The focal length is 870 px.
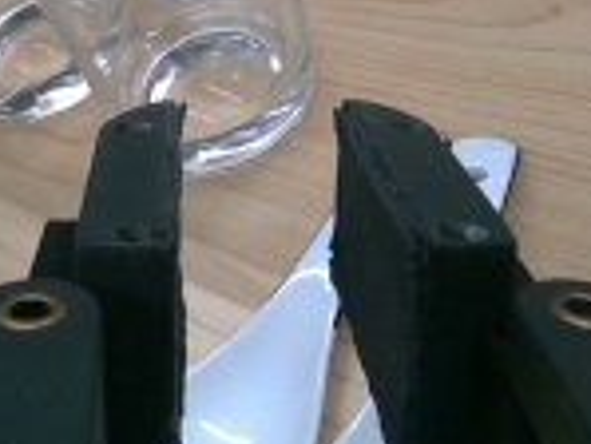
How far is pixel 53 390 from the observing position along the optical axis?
6.1 centimetres

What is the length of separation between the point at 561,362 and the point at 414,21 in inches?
8.59

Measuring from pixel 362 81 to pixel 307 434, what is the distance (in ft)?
0.378

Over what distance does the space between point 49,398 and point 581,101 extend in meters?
0.209

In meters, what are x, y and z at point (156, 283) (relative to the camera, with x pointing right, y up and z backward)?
(-0.012, -0.005, -0.075)

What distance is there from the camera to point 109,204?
3.13 inches

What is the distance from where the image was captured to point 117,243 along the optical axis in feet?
0.242

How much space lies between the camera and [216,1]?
20.1cm

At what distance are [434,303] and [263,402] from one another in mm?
123

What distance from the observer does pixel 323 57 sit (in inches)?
10.71

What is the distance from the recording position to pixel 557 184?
0.228m

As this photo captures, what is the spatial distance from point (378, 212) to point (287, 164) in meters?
0.162

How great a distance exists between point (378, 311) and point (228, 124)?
0.155 metres

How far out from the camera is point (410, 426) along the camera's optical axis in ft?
0.273

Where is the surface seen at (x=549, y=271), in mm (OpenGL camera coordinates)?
(59, -11, -214)

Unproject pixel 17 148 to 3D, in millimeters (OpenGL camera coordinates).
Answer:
(-92, 24, -275)

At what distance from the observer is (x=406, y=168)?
0.089m

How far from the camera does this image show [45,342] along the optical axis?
6.5cm
